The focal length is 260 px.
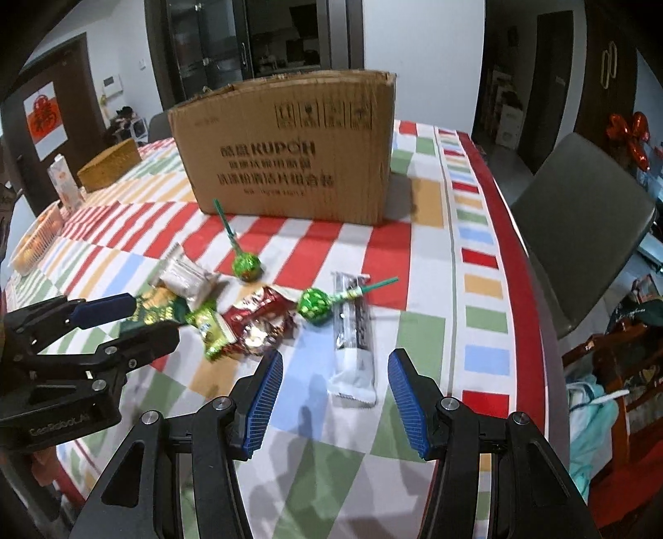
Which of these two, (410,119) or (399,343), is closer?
(399,343)

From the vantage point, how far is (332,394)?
15.8 centimetres

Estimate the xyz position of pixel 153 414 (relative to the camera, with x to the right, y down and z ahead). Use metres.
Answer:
(-0.061, 0.044, 0.062)

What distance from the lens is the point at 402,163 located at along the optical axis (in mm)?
361

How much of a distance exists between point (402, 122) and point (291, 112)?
0.488 meters

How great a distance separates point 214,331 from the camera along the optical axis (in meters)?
0.177

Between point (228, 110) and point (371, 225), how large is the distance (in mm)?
183

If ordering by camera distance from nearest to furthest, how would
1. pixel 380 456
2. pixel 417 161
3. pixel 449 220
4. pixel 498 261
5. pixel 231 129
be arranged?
pixel 380 456 < pixel 231 129 < pixel 498 261 < pixel 449 220 < pixel 417 161

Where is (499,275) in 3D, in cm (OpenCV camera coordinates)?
(15.9, -0.9, 21.2)

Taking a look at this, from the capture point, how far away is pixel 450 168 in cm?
35.4

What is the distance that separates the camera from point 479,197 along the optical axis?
0.977 ft

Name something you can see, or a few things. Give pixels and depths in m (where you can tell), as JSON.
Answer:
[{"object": "wicker basket", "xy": [110, 167]}, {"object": "long dark bar", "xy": [352, 339], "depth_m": 0.167}, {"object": "carton", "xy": [61, 177]}]

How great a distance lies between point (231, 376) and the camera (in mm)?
167

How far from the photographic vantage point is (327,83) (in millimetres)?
148

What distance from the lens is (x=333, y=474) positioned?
124 millimetres

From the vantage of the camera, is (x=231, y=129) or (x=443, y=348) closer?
(x=443, y=348)

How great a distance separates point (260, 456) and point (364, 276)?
15.7 cm

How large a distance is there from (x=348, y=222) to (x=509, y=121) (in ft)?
11.334
